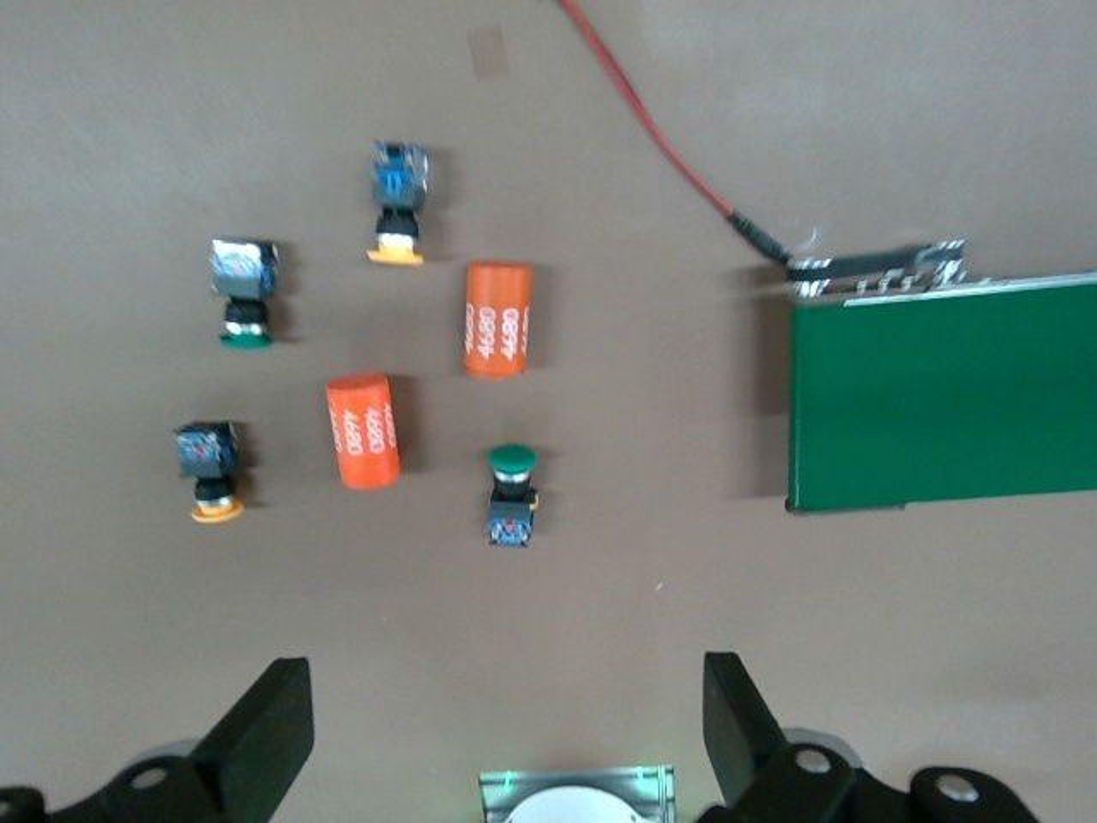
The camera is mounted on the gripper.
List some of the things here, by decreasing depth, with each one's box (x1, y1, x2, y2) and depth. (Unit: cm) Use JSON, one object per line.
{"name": "orange cylinder", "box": [327, 374, 401, 490], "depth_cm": 49.7}
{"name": "orange cylinder", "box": [465, 262, 533, 379], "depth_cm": 46.1}
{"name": "green box", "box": [788, 273, 1097, 511], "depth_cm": 43.8}

